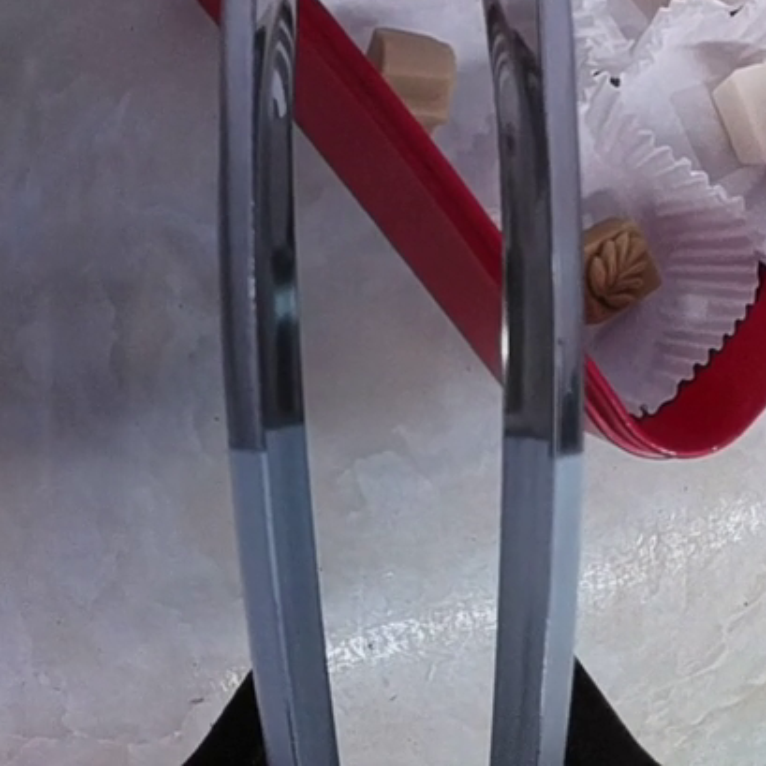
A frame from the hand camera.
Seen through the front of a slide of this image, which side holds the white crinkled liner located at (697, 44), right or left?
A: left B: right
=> B: right
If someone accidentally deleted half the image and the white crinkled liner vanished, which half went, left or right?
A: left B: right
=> B: right
